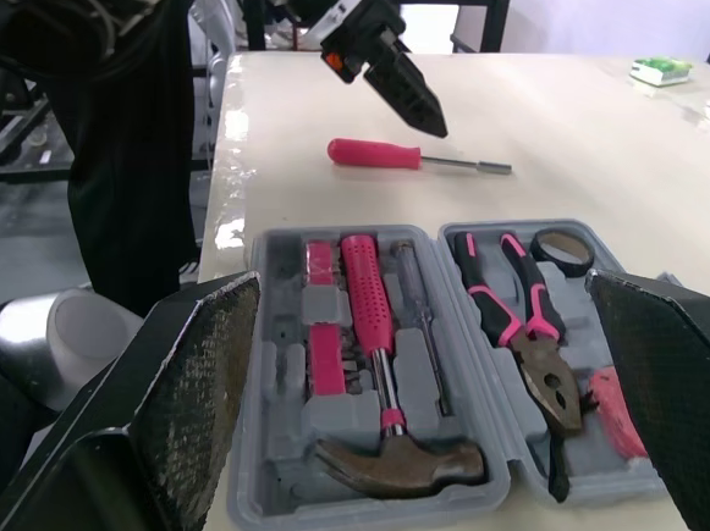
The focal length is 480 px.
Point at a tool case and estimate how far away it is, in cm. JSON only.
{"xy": [285, 501], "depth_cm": 20.1}
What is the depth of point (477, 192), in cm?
41.4
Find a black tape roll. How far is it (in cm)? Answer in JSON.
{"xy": [567, 242], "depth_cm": 34.1}
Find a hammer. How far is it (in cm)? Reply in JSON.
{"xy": [405, 470], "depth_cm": 21.0}
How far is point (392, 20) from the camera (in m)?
0.335
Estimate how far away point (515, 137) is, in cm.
50.7
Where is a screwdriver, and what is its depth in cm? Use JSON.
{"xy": [347, 153], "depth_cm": 43.6}
